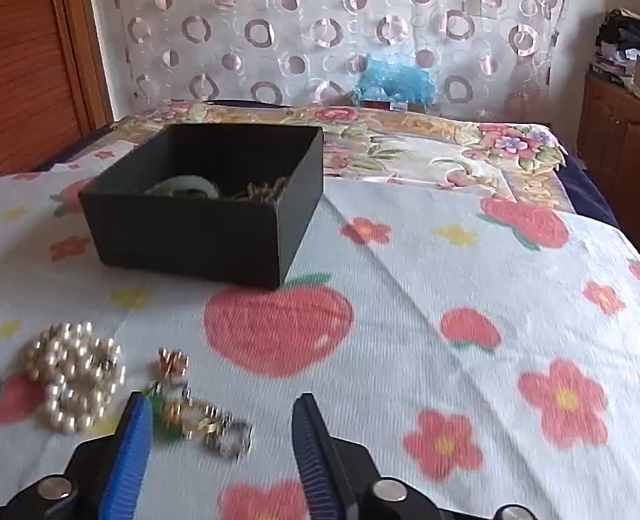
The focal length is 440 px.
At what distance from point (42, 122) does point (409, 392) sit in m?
1.29

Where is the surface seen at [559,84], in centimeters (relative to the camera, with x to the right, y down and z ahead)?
(120.8, -85.1, 177.7)

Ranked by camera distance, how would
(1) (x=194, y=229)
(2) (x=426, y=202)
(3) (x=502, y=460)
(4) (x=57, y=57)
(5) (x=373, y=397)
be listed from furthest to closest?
(4) (x=57, y=57) > (2) (x=426, y=202) > (1) (x=194, y=229) > (5) (x=373, y=397) > (3) (x=502, y=460)

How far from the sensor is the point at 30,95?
981 mm

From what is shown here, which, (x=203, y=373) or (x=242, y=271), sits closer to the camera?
(x=203, y=373)

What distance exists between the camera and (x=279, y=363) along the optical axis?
204mm

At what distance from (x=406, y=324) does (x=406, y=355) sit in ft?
0.07

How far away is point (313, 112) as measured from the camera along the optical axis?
1.39 m

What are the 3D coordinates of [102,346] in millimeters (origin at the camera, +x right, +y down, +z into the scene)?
(-110, 43, 199)

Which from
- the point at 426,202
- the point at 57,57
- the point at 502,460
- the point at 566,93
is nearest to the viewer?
the point at 502,460

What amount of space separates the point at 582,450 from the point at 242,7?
2156 mm

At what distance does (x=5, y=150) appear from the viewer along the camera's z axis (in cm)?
91.5

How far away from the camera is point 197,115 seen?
1368mm

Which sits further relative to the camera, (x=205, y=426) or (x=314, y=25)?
(x=314, y=25)

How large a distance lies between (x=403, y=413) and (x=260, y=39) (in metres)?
2.09

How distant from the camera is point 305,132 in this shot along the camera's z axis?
313mm

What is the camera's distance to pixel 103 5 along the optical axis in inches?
71.78

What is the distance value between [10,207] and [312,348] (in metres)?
0.34

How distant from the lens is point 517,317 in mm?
234

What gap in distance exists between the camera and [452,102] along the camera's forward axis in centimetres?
194.9

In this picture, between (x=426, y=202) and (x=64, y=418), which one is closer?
(x=64, y=418)

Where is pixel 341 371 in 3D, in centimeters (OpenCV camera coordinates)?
(1.1, 5.2, 20.2)

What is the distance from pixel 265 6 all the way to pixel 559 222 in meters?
1.93
